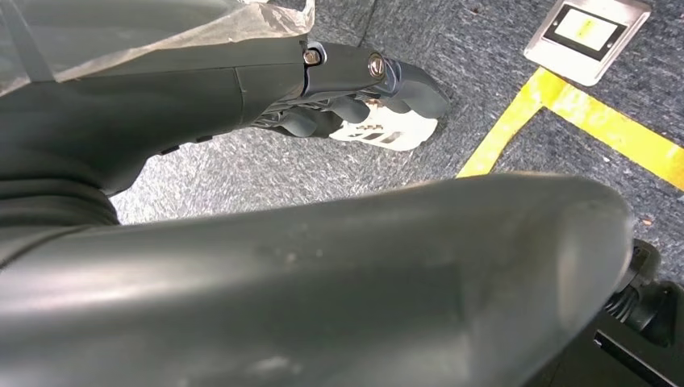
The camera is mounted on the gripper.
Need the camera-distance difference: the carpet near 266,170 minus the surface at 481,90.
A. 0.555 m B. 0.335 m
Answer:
B.
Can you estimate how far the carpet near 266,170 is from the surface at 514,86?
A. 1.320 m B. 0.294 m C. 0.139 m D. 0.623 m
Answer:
D.
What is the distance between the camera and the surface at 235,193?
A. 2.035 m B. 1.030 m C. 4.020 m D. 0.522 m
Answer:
B.
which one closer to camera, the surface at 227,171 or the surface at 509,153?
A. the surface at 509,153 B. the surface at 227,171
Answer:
A.
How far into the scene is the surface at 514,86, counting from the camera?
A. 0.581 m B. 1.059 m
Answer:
A.
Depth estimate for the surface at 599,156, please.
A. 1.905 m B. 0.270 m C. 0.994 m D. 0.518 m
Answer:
D.
